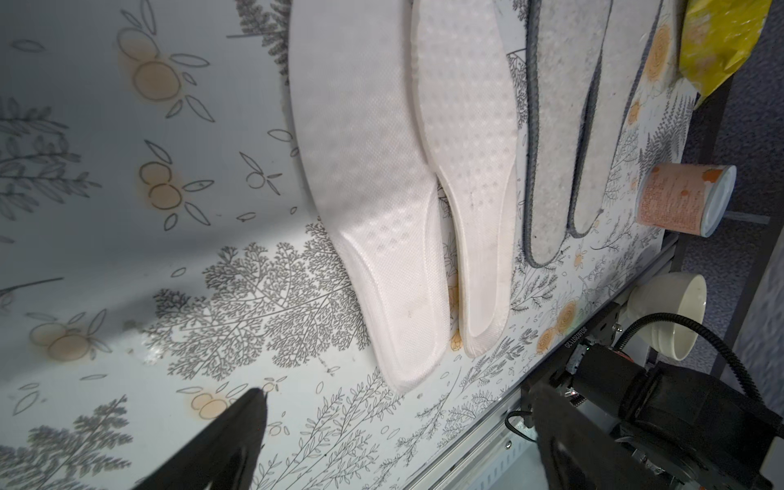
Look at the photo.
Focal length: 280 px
[request] Looking at a transparency of this image from its reverse side, is the yellow snack bag located at column 722, row 24 to the left or right?
[reply] left
[request] A hand reaching in from which edge of the photo is more likely to knock the yellow snack bag located at column 722, row 24, right or left?
[reply] right
